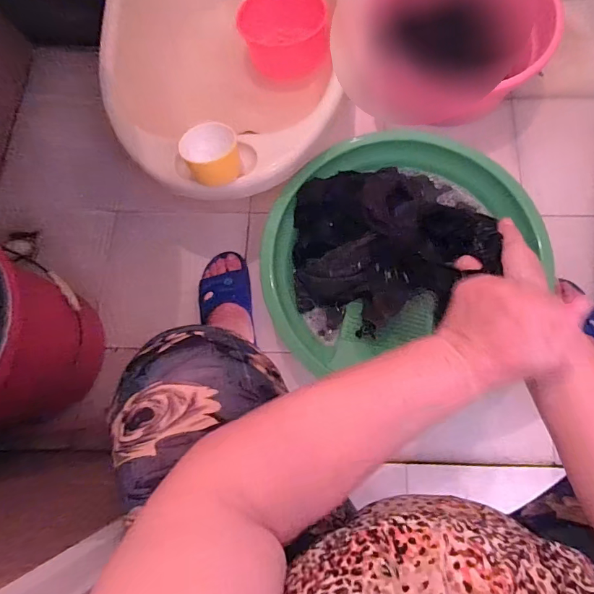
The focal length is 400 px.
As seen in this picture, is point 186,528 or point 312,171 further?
point 312,171

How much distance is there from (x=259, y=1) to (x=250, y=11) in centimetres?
2.8

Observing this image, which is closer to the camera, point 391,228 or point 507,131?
point 391,228

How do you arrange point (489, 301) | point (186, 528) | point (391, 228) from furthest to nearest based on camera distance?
1. point (391, 228)
2. point (489, 301)
3. point (186, 528)

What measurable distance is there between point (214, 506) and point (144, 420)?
0.118 m

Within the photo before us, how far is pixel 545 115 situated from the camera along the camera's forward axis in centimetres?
84.5

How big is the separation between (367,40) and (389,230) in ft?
1.764

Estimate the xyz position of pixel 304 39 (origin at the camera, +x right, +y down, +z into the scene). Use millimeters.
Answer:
(19, -582, 863)

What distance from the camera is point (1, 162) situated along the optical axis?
38.05 inches

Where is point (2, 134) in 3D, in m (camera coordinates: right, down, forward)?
(-0.673, -0.379, 0.965)

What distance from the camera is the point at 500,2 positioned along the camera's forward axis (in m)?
0.764

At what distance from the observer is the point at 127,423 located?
0.352 m

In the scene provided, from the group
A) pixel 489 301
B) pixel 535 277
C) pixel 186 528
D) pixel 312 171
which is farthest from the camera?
pixel 312 171

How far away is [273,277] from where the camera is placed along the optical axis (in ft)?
2.277

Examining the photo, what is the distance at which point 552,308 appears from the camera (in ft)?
1.029

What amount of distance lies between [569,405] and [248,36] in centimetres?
89.6

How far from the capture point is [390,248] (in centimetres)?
65.2

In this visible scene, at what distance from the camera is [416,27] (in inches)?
33.16

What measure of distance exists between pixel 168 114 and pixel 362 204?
1.389ft

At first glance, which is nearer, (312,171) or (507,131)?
(312,171)

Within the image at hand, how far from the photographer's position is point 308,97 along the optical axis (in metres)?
0.938

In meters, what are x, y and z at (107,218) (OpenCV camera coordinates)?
(-0.416, -0.180, 0.926)
